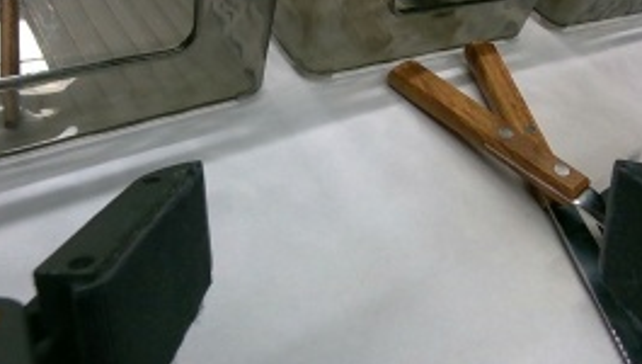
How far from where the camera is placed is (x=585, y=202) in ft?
0.636

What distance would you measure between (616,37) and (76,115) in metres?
0.325

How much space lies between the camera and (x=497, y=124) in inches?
8.47

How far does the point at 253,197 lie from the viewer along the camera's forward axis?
187 millimetres

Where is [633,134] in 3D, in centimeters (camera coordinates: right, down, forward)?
(16.4, -2.4, 26.1)

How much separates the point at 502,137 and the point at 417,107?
1.74 inches

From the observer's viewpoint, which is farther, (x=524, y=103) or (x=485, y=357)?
(x=524, y=103)

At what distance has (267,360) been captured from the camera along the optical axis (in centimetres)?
15.1

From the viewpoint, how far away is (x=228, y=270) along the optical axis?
167mm

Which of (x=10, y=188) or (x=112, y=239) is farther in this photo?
(x=10, y=188)

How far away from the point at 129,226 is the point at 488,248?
0.148 m

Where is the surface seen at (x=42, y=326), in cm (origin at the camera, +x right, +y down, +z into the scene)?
(-3.4, 1.7, 6.8)

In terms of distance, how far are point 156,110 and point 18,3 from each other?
0.081m

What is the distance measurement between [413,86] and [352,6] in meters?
0.047

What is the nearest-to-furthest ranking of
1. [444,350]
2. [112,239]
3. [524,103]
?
1. [112,239]
2. [444,350]
3. [524,103]

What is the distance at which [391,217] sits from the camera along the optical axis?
193mm

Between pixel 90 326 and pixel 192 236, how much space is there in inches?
1.10

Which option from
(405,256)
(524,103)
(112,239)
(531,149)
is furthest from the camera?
(524,103)

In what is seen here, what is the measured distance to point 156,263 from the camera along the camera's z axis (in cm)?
7.9

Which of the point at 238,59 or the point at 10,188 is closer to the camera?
the point at 10,188

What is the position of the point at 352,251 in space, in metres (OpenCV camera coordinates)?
(0.011, 0.023, 0.180)

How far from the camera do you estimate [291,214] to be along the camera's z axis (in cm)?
18.5

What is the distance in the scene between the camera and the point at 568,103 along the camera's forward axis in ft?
0.879
